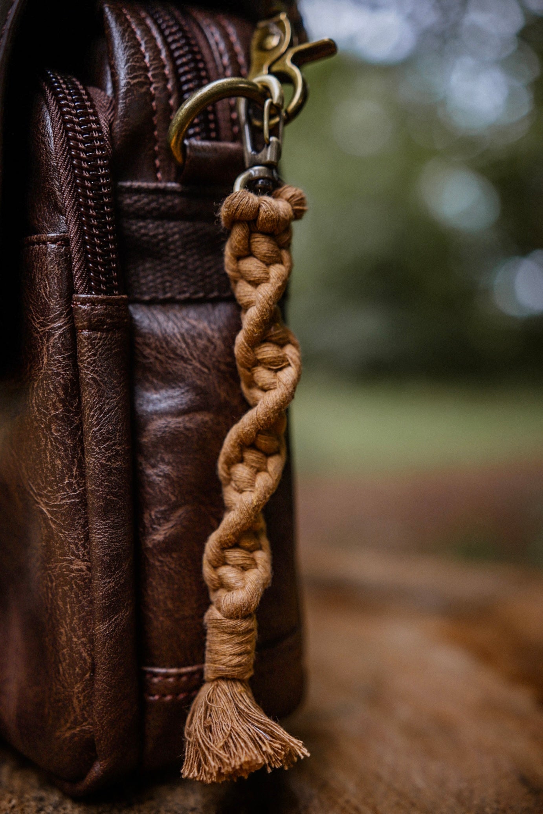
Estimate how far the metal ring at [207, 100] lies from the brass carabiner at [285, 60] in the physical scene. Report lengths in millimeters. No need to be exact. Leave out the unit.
32
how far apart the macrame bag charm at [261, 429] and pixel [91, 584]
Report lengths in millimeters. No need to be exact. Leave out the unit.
55
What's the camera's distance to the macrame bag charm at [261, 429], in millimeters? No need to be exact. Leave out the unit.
193
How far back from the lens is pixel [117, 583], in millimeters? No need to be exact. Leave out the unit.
193
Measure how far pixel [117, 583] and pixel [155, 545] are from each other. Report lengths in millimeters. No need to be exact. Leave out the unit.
14
